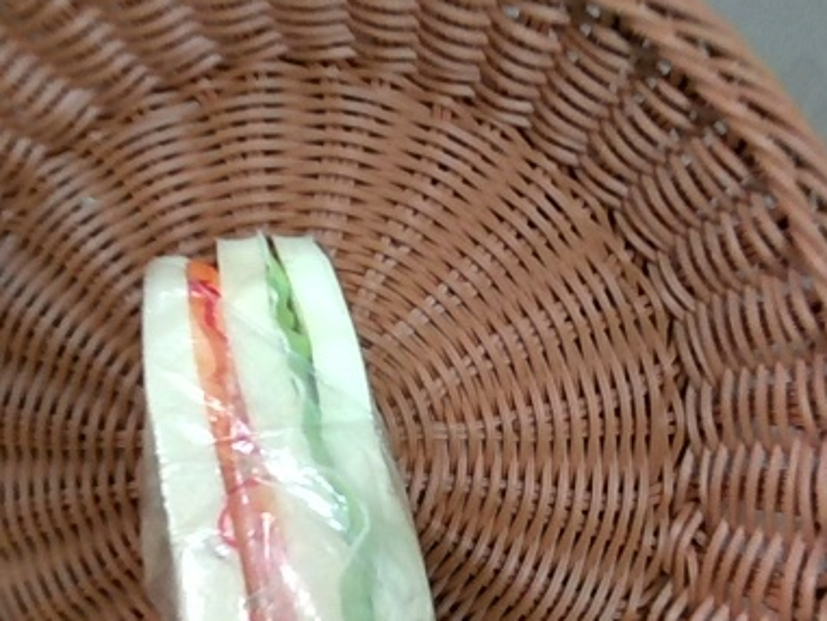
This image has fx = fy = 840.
> Does the reddish-brown wicker basket @ <654, 250> have to shift right to be in line with the gripper, which stays put?
A. No
B. Yes
A
> In terms of the image's left and right, which way does the reddish-brown wicker basket @ <654, 250> go to reach the wrapped triangular sandwich?
A. right
B. left
B
> In the displayed image, does the reddish-brown wicker basket @ <654, 250> lie down or up relative to the wrapped triangular sandwich?
A. down
B. up
B
> Does the gripper overshoot the reddish-brown wicker basket @ <654, 250> with its fingertips when it advances 10 cm in its pointing direction?
A. Yes
B. No
A
